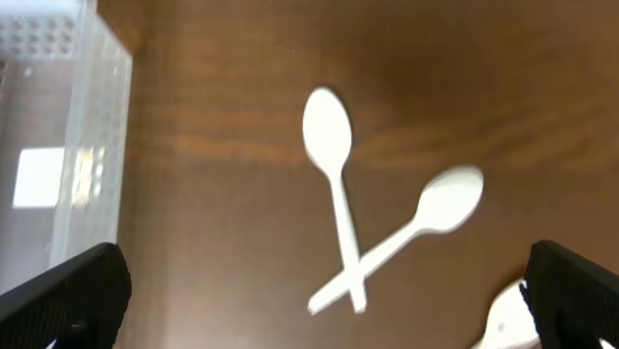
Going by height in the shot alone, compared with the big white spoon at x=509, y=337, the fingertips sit higher.
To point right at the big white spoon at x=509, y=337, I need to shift 14.2 cm right and 20.6 cm down.
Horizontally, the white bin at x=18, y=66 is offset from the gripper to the left.
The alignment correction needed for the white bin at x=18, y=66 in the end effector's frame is 25.9 cm left and 3.6 cm down.
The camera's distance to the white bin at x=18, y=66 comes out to 36.1 cm.
